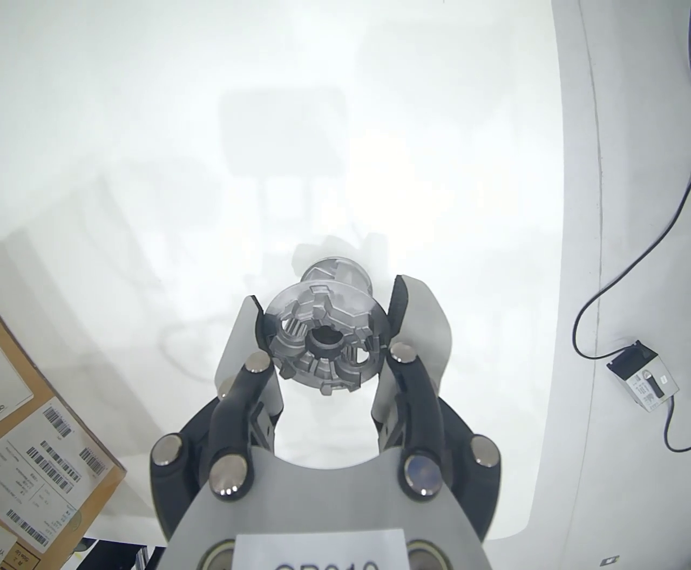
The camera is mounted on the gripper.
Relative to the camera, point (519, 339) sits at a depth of 0.183 meters.
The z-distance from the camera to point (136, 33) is 0.123 meters.
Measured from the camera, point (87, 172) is 0.153 meters away.
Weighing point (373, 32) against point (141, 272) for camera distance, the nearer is point (373, 32).
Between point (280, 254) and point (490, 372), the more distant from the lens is point (490, 372).
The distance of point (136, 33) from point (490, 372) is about 0.307 meters.
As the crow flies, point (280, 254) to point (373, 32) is 0.128 meters.
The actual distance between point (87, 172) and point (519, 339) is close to 0.308 meters.
